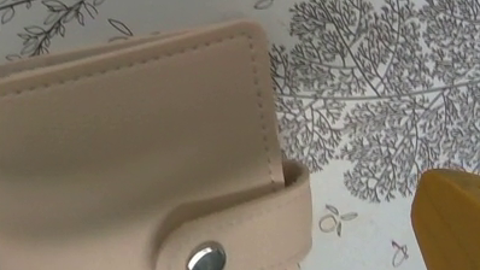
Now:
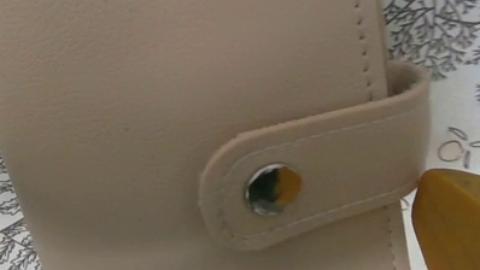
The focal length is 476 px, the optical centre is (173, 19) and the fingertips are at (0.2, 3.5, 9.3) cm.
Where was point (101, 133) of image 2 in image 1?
[78, 229]
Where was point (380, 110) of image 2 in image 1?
[279, 198]
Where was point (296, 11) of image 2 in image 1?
[218, 137]
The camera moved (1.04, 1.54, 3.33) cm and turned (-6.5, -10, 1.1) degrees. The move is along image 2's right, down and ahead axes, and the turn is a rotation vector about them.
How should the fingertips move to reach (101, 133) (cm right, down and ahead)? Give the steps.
In image 1: (78, 229)
Lens distortion: small
Without the rotation = (78, 229) rotated by (6.5, 10, -1.1) degrees = (168, 165)
Shift in x = 168 - 101 = 67 px
Pixels from centre = 168 - 173 = -5 px
Depth = (focal length × move right - pixels from centre × move ahead) / shift = (476 × 1.04 - (-5) × 3.33) / 67 = (495.04 - (-16.65)) / 67 = 511.69 / 67 = 7.6 cm
Right of the camera = (x - centre x) × depth / focal length = (101 - 173) × 7.6 / 476 = -1.1 cm
Down from the camera = (y - centre y) × depth / focal length = (133 - 19) × 7.6 / 476 = 1.8 cm
Offset = (right, down, depth) - fingertips = (-1.1, 1.8, 7.6) - (0.2, 3.5, 9.3) = (-1.3, -1.7, -1.7) cm
Between the fingers? no
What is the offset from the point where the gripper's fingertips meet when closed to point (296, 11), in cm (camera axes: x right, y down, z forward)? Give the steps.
In image 1: (218, 137)
Lens distortion: small
Without the rotation = (218, 137) rotated by (6.5, 10, -1.1) degrees = (304, 82)
Shift in y = 82 - 11 = 71 px
Pixels from centre = 82 - 19 = 63 px
Depth = (focal length × move down - pixels from centre × move ahead) / shift = (476 × 1.54 - 63 × 3.33) / 71 = (733.04 - 209.79) / 71 = 523.25 / 71 = 7.4 cm
Right of the camera = (x - centre x) × depth / focal length = (296 - 173) × 7.4 / 476 = 1.9 cm
Down from the camera = (y - centre y) × depth / focal length = (11 - 19) × 7.4 / 476 = -0.1 cm
Offset = (right, down, depth) - fingertips = (1.9, -0.1, 7.4) - (0.2, 3.5, 9.3) = (1.7, -3.6, -1.9) cm
Between the fingers? no
